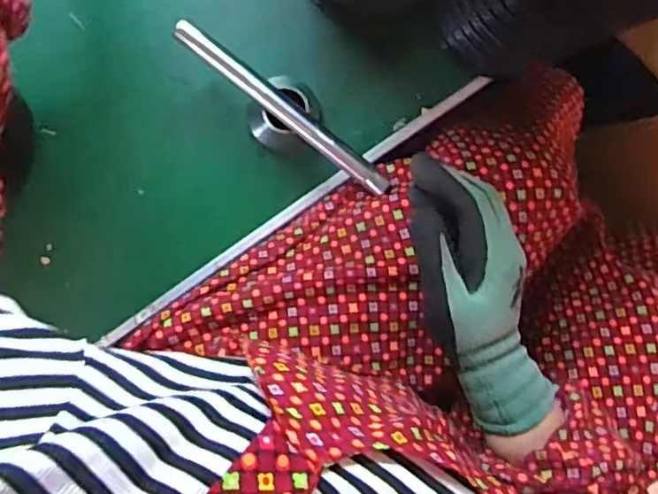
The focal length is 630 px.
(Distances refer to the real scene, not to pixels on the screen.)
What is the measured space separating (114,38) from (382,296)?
0.308m

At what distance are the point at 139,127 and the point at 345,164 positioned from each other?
0.612ft

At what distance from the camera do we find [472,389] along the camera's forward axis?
44.0cm

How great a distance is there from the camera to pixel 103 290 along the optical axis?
1.857 feet

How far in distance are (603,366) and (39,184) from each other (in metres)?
0.491

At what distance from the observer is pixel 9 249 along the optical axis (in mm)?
530

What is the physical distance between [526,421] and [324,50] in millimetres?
343

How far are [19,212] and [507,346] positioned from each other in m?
0.407

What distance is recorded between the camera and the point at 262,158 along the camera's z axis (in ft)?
1.851

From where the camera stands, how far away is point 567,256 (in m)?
0.590

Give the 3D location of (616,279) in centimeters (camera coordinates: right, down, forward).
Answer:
(24.8, 2.8, 54.3)

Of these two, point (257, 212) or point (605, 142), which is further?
point (605, 142)

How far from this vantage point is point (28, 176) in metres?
0.529

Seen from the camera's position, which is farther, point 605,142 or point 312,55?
point 605,142

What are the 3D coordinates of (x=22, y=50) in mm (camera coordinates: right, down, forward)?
(-246, -157, 505)

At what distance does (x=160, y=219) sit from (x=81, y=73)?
138 millimetres

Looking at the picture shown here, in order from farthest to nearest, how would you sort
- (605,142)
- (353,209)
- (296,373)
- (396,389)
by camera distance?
(605,142), (353,209), (396,389), (296,373)

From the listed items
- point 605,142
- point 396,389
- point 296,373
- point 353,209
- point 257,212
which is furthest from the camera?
point 605,142

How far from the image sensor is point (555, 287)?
0.575 m

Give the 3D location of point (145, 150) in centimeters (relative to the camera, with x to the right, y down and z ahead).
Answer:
(-16.1, -8.4, 55.3)

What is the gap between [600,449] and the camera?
0.424 metres

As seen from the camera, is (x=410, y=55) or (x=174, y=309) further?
(x=410, y=55)

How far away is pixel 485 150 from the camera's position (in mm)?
505
